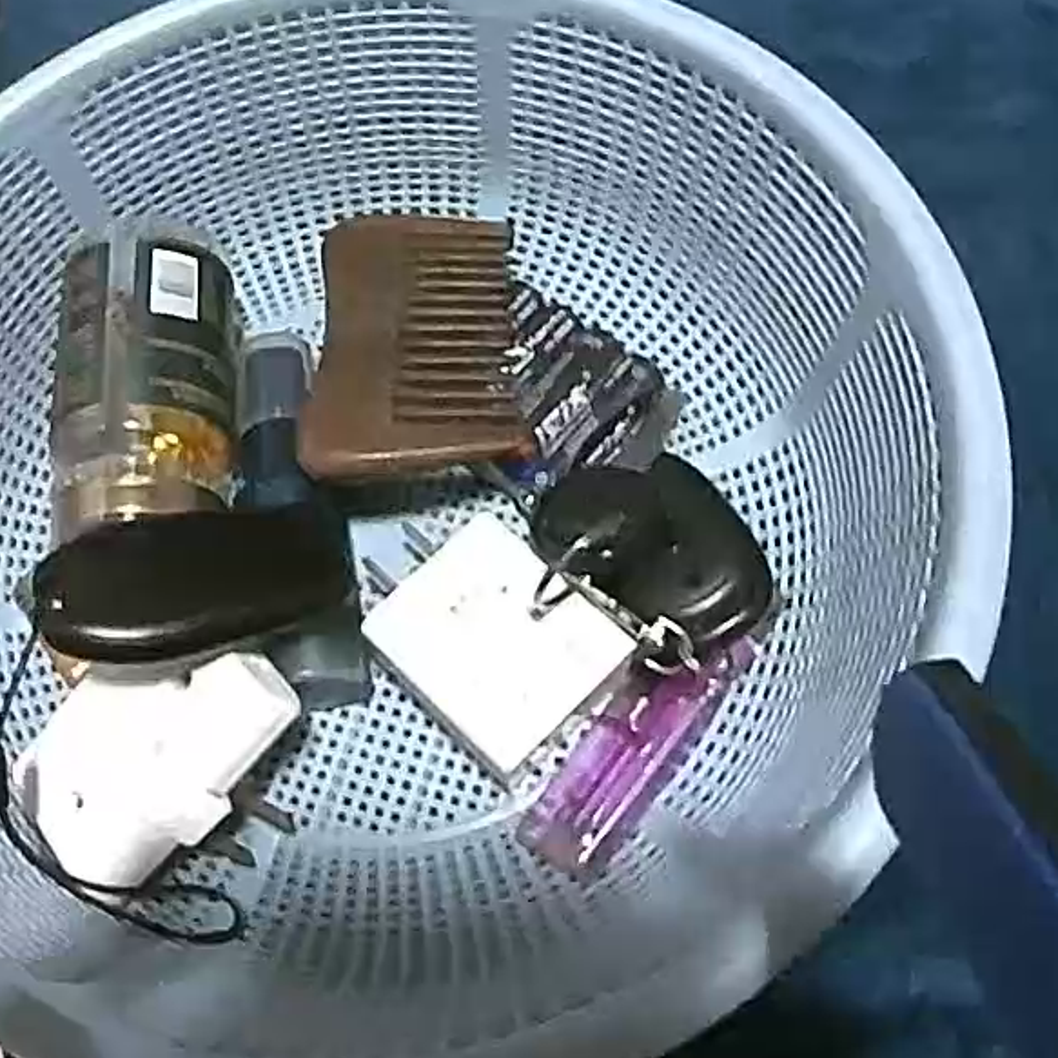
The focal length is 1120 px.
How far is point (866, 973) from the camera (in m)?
0.184
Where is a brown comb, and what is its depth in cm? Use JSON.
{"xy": [414, 392], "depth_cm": 23.2}
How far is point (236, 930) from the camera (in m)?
0.193
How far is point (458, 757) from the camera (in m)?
0.213
